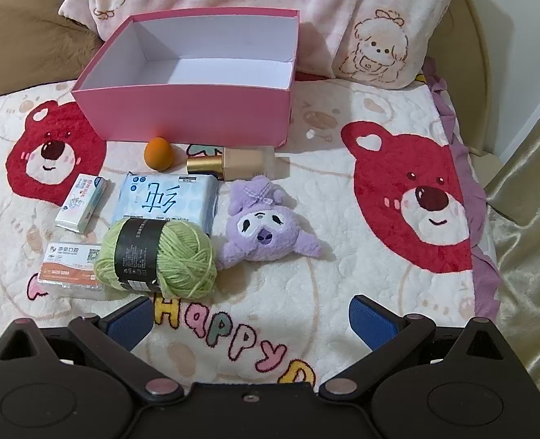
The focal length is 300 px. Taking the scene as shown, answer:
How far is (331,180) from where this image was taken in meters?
0.38

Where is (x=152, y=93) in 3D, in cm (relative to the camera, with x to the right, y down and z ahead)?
(-13.4, -14.9, 31.5)

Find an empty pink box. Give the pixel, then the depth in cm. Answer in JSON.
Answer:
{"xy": [189, 113], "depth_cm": 34.6}

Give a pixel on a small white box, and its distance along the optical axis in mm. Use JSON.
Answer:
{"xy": [82, 204], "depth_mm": 339}

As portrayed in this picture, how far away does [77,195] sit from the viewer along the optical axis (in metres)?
0.34

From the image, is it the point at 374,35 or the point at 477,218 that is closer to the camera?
the point at 477,218

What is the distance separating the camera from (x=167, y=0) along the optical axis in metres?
0.40

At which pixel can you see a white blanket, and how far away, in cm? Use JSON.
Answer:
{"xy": [336, 295], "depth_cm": 31.2}

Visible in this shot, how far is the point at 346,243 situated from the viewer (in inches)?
13.47

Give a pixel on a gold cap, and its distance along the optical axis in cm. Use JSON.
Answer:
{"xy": [205, 165], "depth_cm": 37.2}

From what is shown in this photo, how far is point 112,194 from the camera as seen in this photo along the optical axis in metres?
0.37

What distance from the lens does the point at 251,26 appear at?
0.42 metres

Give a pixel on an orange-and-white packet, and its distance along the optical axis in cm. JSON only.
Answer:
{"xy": [69, 272], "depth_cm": 27.7}

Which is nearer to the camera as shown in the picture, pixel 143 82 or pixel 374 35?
pixel 374 35

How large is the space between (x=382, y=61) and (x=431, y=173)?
202mm

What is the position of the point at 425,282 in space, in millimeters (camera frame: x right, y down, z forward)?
(185, 71, 320)

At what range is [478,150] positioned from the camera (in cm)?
72.5

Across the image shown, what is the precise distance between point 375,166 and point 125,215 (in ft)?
1.07

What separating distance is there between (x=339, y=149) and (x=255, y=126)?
123 millimetres

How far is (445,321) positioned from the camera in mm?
295

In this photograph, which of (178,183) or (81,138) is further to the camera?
(81,138)

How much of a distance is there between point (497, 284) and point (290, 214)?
28.8cm

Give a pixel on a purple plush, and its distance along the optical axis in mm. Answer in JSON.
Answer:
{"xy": [265, 229], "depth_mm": 311}
